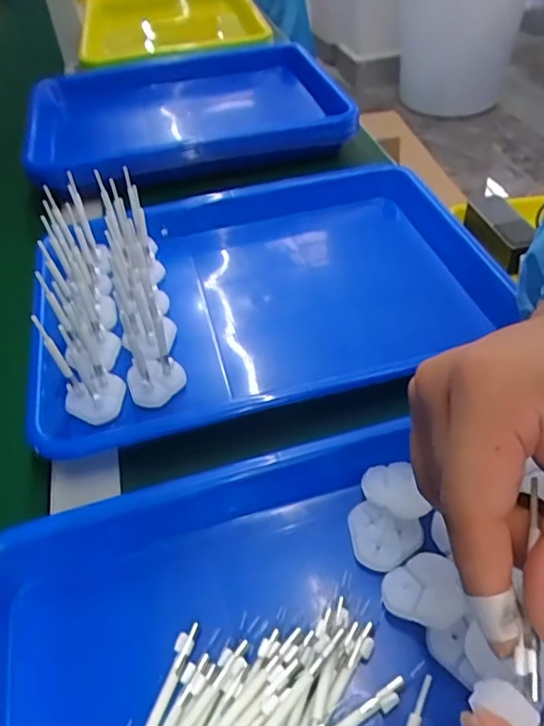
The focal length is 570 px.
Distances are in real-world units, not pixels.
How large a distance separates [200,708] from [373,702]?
7.3cm

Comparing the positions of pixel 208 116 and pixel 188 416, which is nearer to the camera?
pixel 188 416

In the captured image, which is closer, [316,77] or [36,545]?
[36,545]

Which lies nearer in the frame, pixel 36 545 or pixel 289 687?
pixel 289 687

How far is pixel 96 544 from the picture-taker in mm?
289

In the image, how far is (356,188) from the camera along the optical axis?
0.526 metres

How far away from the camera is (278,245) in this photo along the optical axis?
1.687ft

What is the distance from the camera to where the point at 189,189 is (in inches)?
23.01

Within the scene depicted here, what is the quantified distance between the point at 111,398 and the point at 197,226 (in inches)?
8.03

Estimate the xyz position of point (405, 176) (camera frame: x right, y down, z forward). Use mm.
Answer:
(125, -175, 533)

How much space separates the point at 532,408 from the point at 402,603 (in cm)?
12.6

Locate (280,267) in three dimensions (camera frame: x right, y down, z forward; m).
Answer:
(0.007, -0.081, 0.481)

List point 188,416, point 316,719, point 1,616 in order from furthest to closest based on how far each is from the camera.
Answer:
point 188,416
point 1,616
point 316,719

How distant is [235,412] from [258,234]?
23.6 cm

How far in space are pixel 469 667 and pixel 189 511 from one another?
5.84 inches

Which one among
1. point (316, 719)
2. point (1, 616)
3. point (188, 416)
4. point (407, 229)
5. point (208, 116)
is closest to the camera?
point (316, 719)

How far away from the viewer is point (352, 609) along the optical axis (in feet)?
0.880

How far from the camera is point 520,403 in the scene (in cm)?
18.2

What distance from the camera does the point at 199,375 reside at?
1.261ft

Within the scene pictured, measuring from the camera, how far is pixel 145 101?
0.684 m

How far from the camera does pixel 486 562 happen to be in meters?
0.179

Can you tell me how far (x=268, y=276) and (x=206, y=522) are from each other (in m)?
0.225

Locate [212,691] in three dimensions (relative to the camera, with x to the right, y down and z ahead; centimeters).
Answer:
(-2.6, 14.1, 24.4)
